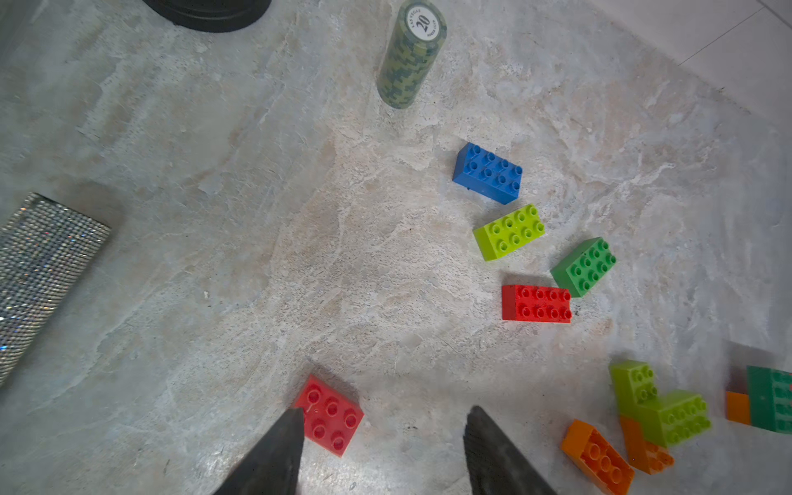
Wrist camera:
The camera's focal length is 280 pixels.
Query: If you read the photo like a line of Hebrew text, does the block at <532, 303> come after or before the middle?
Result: Before.
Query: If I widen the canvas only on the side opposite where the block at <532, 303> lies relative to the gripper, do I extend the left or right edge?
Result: Left.
